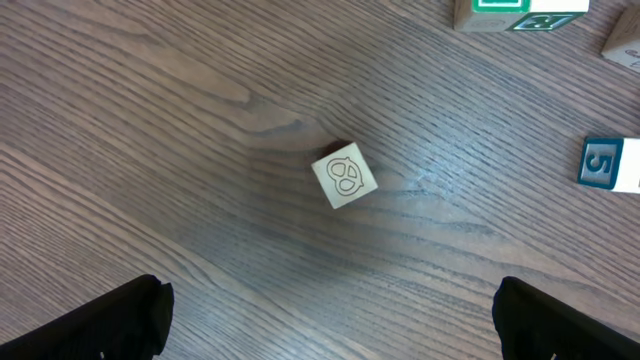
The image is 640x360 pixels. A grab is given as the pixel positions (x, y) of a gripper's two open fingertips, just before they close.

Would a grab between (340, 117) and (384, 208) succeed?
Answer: Yes

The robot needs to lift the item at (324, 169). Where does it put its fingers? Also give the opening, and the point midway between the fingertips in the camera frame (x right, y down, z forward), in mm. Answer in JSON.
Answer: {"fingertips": [[310, 190], [380, 154]], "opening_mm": 51, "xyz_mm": [15, -5, 212]}

